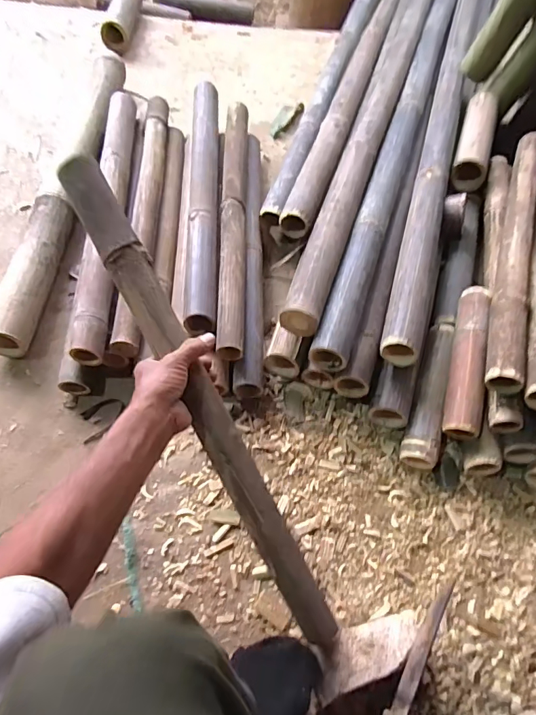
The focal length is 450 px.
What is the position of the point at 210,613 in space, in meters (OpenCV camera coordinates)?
(-0.083, 0.376, 0.598)

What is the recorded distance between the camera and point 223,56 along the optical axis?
139.5 centimetres

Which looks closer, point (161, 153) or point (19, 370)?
point (19, 370)

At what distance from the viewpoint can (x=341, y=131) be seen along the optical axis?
1063 millimetres

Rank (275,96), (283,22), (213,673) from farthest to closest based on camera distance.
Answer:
(283,22), (275,96), (213,673)

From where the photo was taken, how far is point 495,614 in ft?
2.013

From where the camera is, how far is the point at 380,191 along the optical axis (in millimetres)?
911

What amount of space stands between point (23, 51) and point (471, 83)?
1.142 meters

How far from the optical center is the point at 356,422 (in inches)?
30.12

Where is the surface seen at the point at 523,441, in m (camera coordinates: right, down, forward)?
(0.403, 0.138, 0.690)

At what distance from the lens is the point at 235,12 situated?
1959mm

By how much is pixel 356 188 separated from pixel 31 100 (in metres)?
0.847

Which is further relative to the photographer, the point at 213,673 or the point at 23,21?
the point at 23,21

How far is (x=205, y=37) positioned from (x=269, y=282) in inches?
36.52

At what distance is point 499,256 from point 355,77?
0.658 m

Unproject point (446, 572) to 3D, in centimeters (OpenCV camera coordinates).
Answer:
(27.8, 33.7, 64.6)

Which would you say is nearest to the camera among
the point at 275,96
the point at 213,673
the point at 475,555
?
the point at 213,673

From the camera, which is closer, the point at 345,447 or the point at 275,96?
the point at 345,447

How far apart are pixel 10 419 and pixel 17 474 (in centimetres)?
10.1

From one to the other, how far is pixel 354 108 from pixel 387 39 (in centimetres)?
34.5

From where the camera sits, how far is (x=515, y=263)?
0.801 m

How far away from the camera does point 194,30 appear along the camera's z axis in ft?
4.797

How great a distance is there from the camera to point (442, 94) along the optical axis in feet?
3.665
